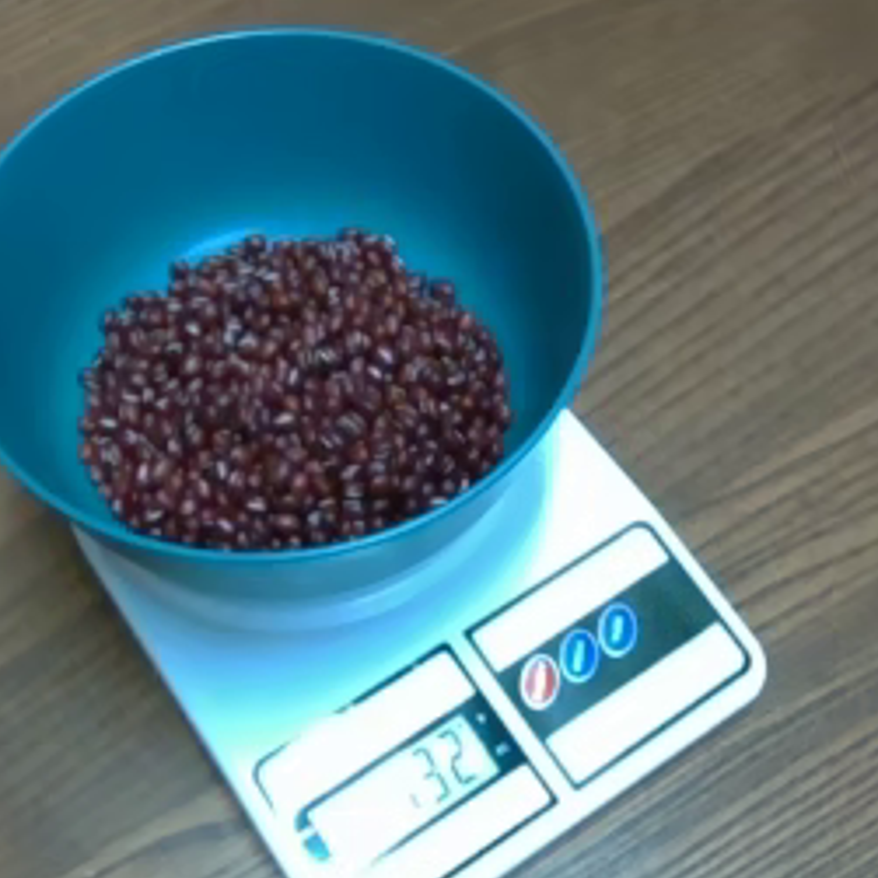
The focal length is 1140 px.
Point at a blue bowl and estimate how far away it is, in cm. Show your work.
Pixel: (288, 131)
Opposite edges: (35, 120), (508, 474)
Apparent size = √((508 − 35)² + (474 − 120)²) = 591 px
Real size ≈ 16.3 cm
Distance = focal length × real size ÷ apparent size = 1140 × 16.3 ÷ 591 = 31.4 cm
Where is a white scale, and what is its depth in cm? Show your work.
Pixel: (442, 711)
Opposite edges: (215, 758), (639, 493)
Apparent size = √((639 − 215)² + (758 − 493)²) = 500 px
Real size ≈ 15.2 cm
Distance = focal length × real size ÷ apparent size = 1140 × 15.2 ÷ 500 = 34.7 cm
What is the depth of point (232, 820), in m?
0.335
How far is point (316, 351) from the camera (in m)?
0.339
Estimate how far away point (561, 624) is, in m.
0.337
